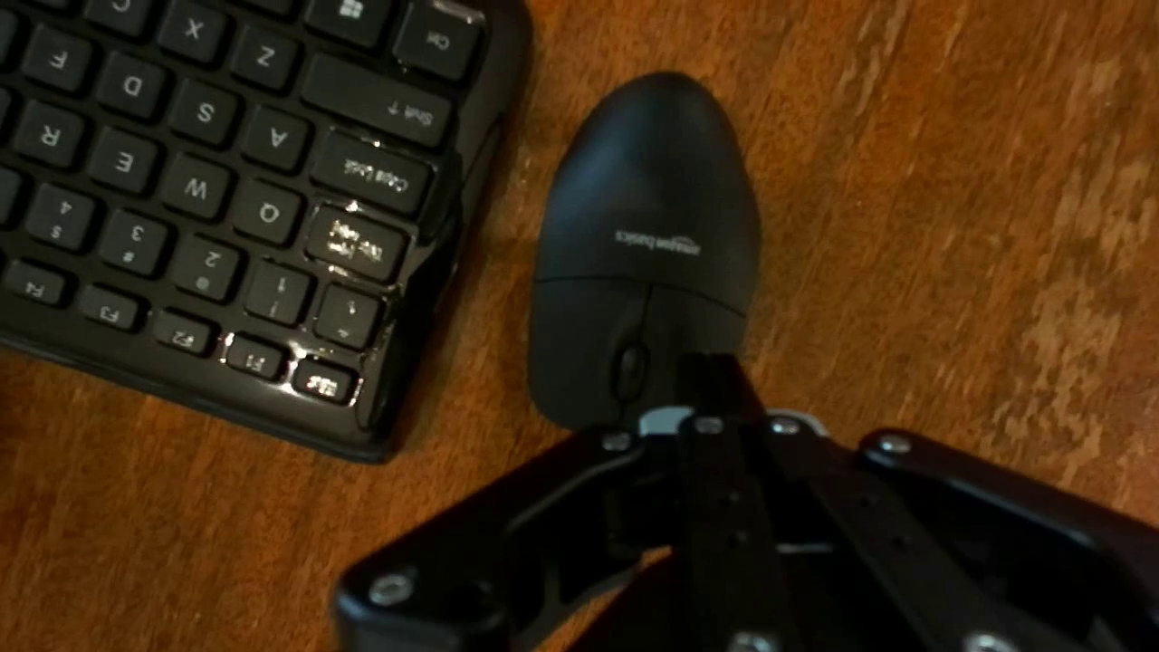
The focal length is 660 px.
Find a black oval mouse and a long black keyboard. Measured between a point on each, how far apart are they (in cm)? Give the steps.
Black oval mouse: pixel (647, 199), depth: about 16.9 cm
Long black keyboard: pixel (209, 182), depth: about 17.1 cm
Offset across the image: about 11.3 cm
Depth offset = 17.1 - 16.9 = 0.2 cm
Total distance = sqrt(offset across the image^2 + depth offset^2) = sqrt(11.3^2 + 0.2^2) = 11.3 cm
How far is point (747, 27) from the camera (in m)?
0.197
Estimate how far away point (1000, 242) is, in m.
0.206
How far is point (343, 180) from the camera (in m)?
0.174
